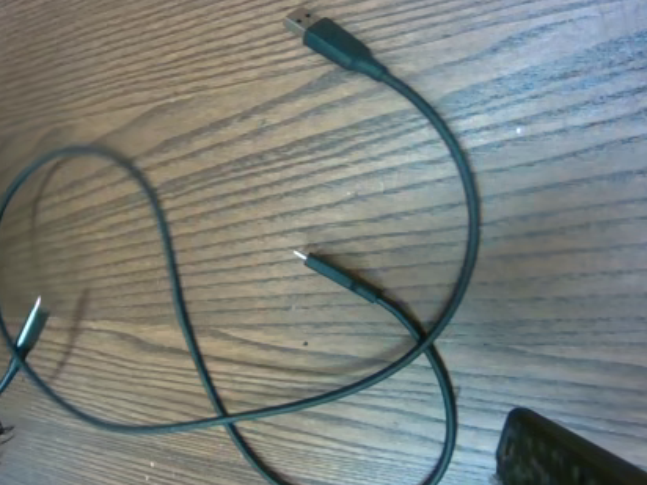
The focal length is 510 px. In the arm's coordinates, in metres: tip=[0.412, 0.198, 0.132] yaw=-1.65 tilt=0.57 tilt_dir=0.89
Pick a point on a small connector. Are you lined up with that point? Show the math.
Small connector: pixel (325, 36)
Going straight down, the gripper lands at: (406, 294)
Error right in the picture ≈ -0.038 m
Error up in the picture ≈ 0.109 m
Picture right, in the arm's axes = (cos(yaw), sin(yaw)) = (cos(-1.65), sin(-1.65)) = (-0.079, -0.997)
Picture up, in the arm's axes = (-sin(yaw), cos(yaw)) = (0.997, -0.079)
Move = error right × picture right + error up × picture up = -0.038 × (-0.079, -0.997) + 0.109 × (0.997, -0.079) = (0.112, 0.029) m
Target = tip + move = (0.412, 0.198) + (0.112, 0.029) = (0.524, 0.227) m
Length of the move = √(0.112² + 0.029²) = 0.116 m
Lined up (within 0.02 m)? 0.116 ≥ 0.02, so no
